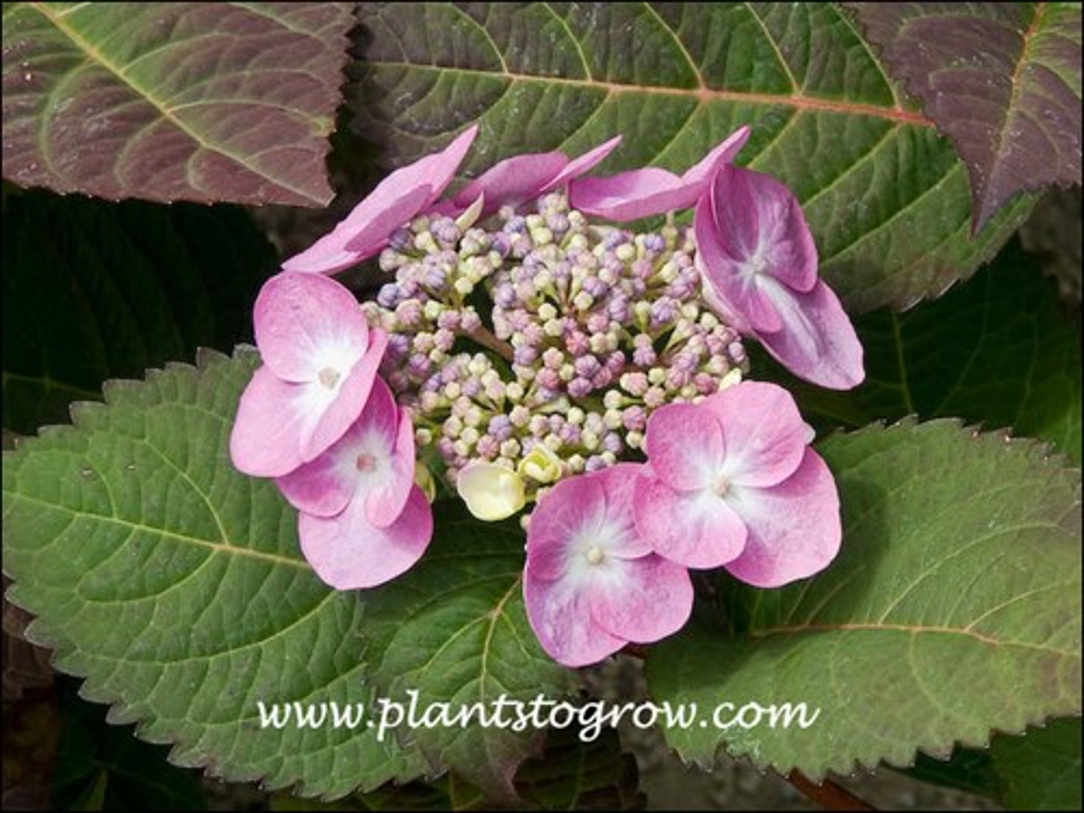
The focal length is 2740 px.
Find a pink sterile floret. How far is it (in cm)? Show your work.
Pixel: (772, 278)
Endpoints: (714, 181), (842, 389)
Size in the image = √((842 - 714)² + (389 - 181)²) = 244 px
True size ≈ 4.3 cm
Distance from the camera = focal length · true size / size in the image = 2740 · 4.3 / 244 = 48.3 cm
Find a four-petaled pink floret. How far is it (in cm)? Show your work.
Pixel: (597, 571)
Endpoints: (575, 478), (614, 651)
Size in the image = √((614 - 575)² + (651 - 478)²) = 177 px
True size ≈ 3.0 cm
Distance from the camera = focal length · true size / size in the image = 2740 · 3.0 / 177 = 46.4 cm
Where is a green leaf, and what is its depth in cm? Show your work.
Pixel: (465, 644)
Endpoints: (443, 501), (484, 788)
Size in the image = √((484 - 443)² + (788 - 501)²) = 290 px
True size ≈ 5.0 cm
Distance from the camera = focal length · true size / size in the image = 2740 · 5.0 / 290 = 47.2 cm
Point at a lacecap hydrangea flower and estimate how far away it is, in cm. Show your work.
Pixel: (556, 384)
Endpoints: (256, 371), (855, 384)
Size in the image = √((855 - 256)² + (384 - 371)²) = 599 px
True size ≈ 10.0 cm
Distance from the camera = focal length · true size / size in the image = 2740 · 10.0 / 599 = 45.7 cm
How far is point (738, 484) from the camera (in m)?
0.457
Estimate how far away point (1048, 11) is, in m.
0.555
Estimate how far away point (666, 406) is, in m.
0.446
